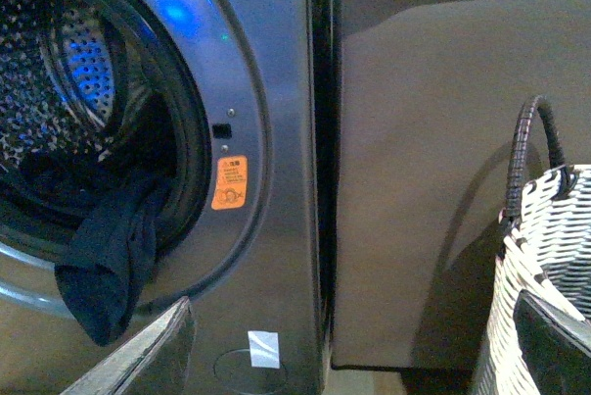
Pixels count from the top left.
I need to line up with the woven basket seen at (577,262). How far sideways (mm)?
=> About 244 mm right.
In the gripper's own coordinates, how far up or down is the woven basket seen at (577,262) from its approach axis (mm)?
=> Move the gripper 153 mm down.
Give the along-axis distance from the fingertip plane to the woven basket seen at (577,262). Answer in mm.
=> About 223 mm, forward only.
